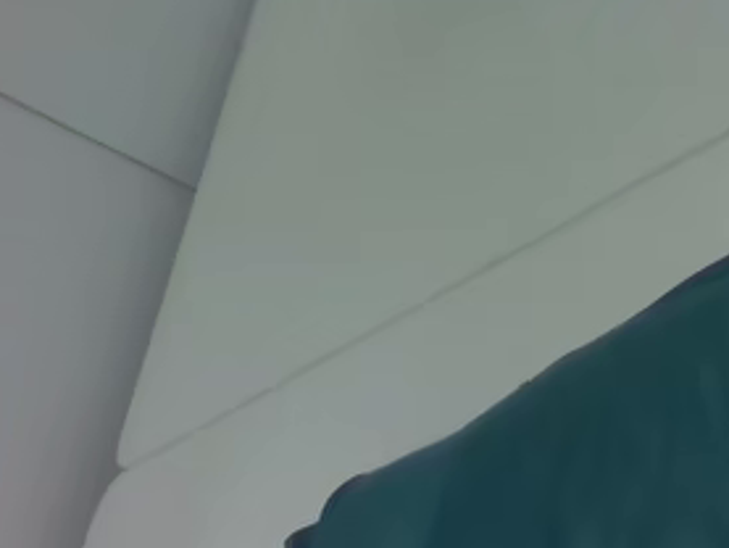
The surface at <559, 222> appears at a camera distance of 23.4in.
The surface at <309, 201> and the surface at <559, 222> are 10.6in apart.
Relative to the camera, the surface at <303, 130> sits at a depth of 35.5in.
The estimated depth of the surface at <6, 111> from the camera is 39.9in.
Of the surface at <309, 201> and the surface at <719, 111>, the one farther from the camera is the surface at <309, 201>.
The direct distance between the surface at <6, 111> and the surface at <114, 338> works out to 6.3in.
Measured from the camera, the surface at <285, 22> is 40.3in away.
